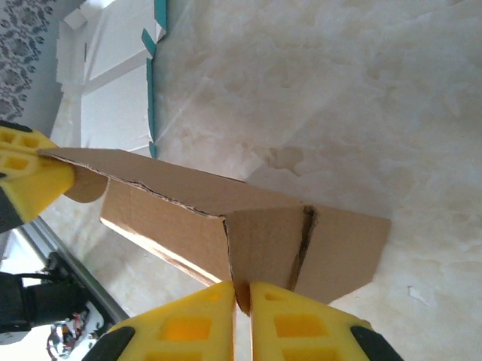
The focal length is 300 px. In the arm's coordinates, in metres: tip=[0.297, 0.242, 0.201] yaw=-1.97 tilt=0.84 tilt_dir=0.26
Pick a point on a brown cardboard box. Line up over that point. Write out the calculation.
Brown cardboard box: at (203, 242)
Where the gripper would land: (302, 277)
Offset right in the picture ≈ -0.038 m
Offset up in the picture ≈ 0.015 m
Picture right, in the arm's axes = (cos(yaw), sin(yaw)) = (cos(-1.97), sin(-1.97)) = (-0.389, -0.921)
Picture up, in the arm's axes = (-sin(yaw), cos(yaw)) = (0.921, -0.389)
Move = offset right × picture right + offset up × picture up = -0.038 × (-0.389, -0.921) + 0.015 × (0.921, -0.389) = (0.029, 0.029) m
Goal = tip + move = (0.297, 0.242) + (0.029, 0.029) = (0.326, 0.271) m
Length of the move = √(0.029² + 0.029²) = 0.041 m
Lined up already (within 0.02 m)? 0.041 ≥ 0.02, so no
